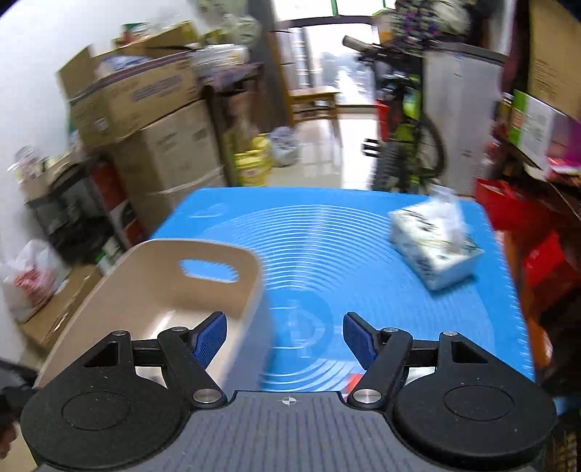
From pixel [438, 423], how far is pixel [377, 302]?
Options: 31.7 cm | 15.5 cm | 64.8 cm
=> 31.7 cm
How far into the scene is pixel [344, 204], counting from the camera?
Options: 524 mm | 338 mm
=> 524 mm
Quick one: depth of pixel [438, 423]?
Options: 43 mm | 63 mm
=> 43 mm
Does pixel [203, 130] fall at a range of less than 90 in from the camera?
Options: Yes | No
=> Yes
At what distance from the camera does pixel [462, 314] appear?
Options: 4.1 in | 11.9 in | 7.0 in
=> 11.9 in
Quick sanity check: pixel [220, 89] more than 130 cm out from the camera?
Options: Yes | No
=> No
